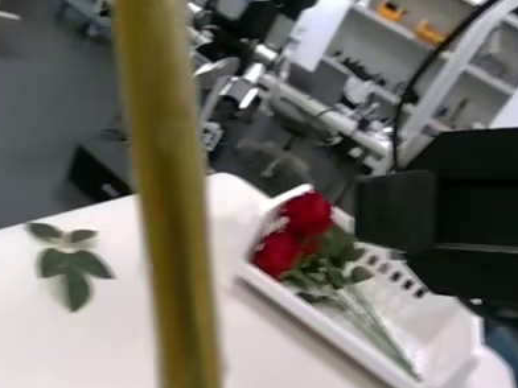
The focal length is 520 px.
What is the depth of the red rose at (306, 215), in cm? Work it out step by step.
Actual span: about 7.3 cm
Edges: (289, 222), (331, 206)
Span in pixels = sqrt((331 - 289)^2 + (222 - 206)^2) = 45 px
Distance from the camera = focal length * actual span / span in pixels = 520 * 7.3 / 45 = 84.4 cm
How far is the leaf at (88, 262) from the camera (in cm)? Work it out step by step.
Actual span: about 5.6 cm
Edges: (68, 257), (110, 269)
Span in pixels = sqrt((110 - 68)^2 + (269 - 257)^2) = 44 px
Distance from the camera = focal length * actual span / span in pixels = 520 * 5.6 / 44 = 66.2 cm
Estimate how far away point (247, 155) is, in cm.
426.3
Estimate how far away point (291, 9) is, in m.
2.128
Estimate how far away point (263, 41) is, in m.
2.223
